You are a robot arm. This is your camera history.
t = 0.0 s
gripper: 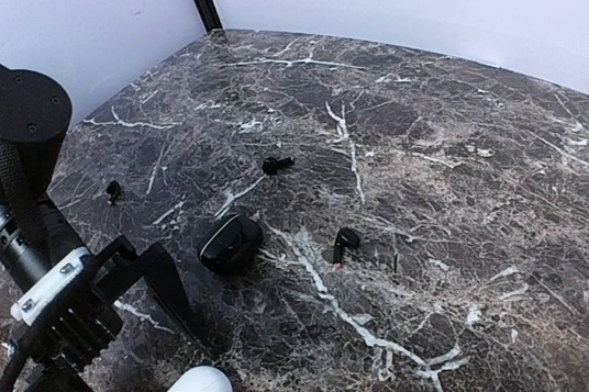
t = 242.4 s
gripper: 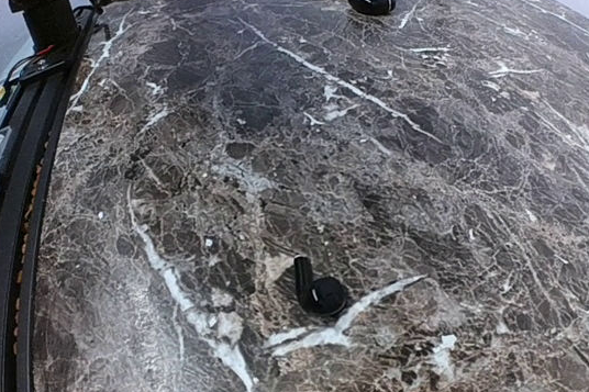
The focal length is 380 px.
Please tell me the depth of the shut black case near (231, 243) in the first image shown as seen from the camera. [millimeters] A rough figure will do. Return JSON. {"value_mm": 286}
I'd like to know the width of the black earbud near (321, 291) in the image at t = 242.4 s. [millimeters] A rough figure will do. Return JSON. {"value_mm": 15}
